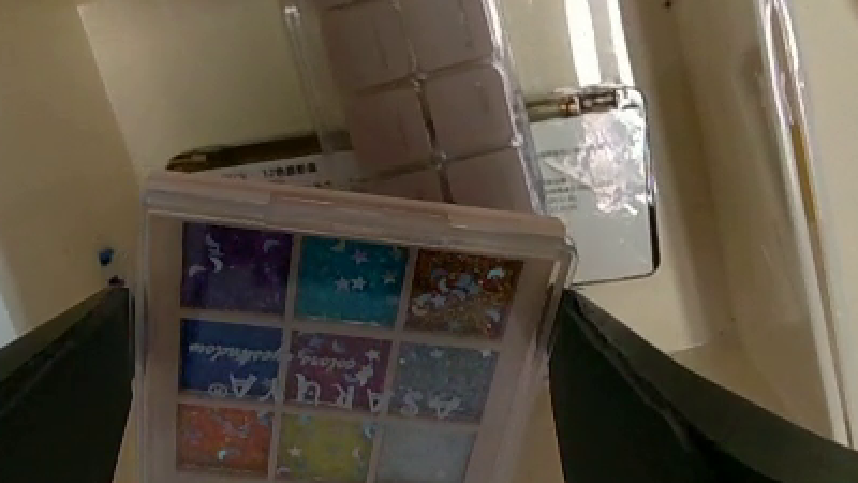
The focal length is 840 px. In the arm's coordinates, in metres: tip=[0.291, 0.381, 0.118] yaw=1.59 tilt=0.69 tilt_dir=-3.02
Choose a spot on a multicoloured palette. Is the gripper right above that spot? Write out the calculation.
Multicoloured palette: pixel (348, 374)
Going straight down, the gripper lands at: (344, 307)
Offset right in the image ≈ 0.002 m
Offset up in the image ≈ -0.010 m
Image right, in the arm's axes = (cos(yaw), sin(yaw)) = (cos(1.59), sin(1.59)) = (-0.019, 1.000)
Image up, in the arm's axes = (-sin(yaw), cos(yaw)) = (-1.000, -0.019)
Move = offset right × image right + offset up × image up = 0.002 × (-0.019, 1.000) + (-0.010) × (-1.000, -0.019) = (0.010, 0.002) m
Goal = tip + move = (0.291, 0.381) + (0.010, 0.002) = (0.301, 0.383) m
Length of the move = √(0.010² + 0.002²) = 0.010 m
Lined up (within 0.02 m)? 0.010 < 0.02, so yes
